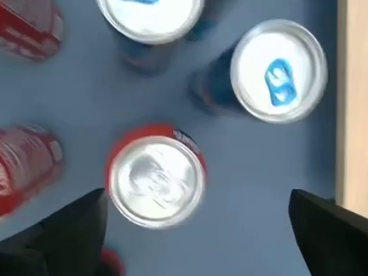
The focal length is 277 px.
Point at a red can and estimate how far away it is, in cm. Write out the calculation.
Pixel: (157, 180)
Edge pixels: (106, 177), (205, 177)
Size in pixels = 205 − 106 = 99 px
Real size ≈ 5.6 cm
Distance = focal length × real size ÷ size in pixels = 277 × 5.6 ÷ 99 = 15.7 cm
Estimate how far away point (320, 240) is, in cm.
8.4
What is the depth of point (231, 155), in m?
0.28
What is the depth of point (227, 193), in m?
0.29
